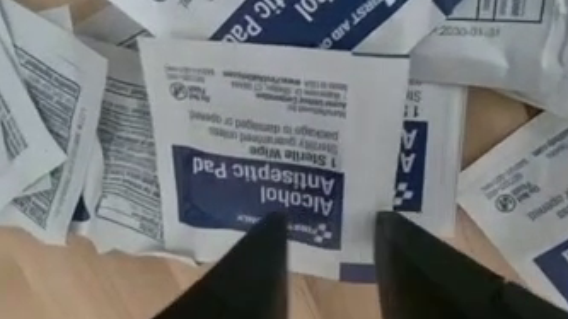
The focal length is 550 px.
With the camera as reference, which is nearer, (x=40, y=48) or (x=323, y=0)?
(x=323, y=0)

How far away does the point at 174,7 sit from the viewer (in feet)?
0.356

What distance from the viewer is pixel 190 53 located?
10.5 centimetres

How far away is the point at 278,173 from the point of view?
0.360 ft

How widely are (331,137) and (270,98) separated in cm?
1.4

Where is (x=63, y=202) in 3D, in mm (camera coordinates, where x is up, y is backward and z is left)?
(-10, -129, 51)

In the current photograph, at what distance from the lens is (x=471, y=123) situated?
106 mm

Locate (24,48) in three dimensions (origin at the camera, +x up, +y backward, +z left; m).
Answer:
(0.024, -0.120, 0.056)

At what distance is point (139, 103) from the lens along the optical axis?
118 millimetres

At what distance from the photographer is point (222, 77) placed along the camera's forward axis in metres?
0.105

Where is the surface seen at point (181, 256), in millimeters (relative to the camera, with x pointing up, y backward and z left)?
(-22, -130, 24)

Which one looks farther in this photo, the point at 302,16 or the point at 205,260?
the point at 205,260

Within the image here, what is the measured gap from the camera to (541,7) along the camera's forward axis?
9.2cm

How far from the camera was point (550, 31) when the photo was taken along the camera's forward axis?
93 millimetres

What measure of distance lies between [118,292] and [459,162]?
0.298 feet

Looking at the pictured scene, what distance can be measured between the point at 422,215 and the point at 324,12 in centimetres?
4.5

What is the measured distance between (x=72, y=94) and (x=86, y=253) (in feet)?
0.142

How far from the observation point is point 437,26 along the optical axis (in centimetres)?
9.6

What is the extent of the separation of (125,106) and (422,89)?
0.203 feet

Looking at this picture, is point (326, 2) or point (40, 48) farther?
point (40, 48)
